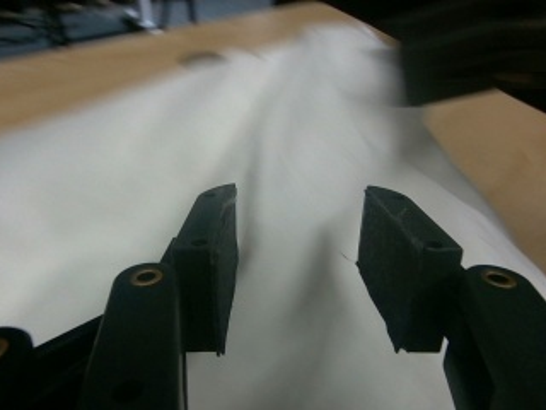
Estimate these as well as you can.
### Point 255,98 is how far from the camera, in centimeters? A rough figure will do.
33 cm

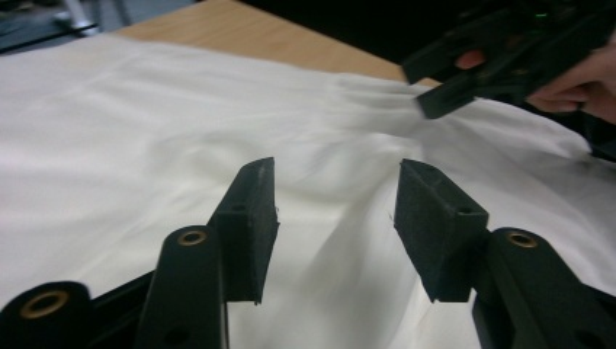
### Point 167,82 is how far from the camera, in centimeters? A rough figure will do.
37 cm

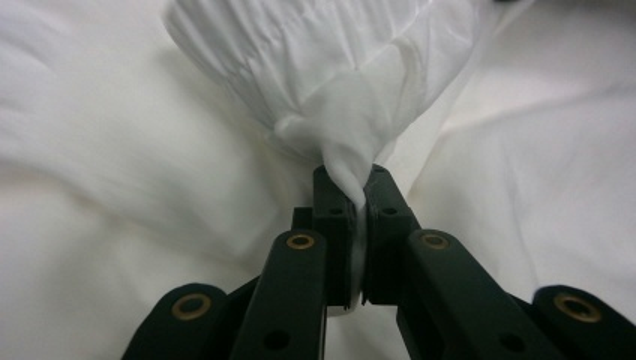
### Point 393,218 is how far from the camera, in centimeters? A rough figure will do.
8 cm

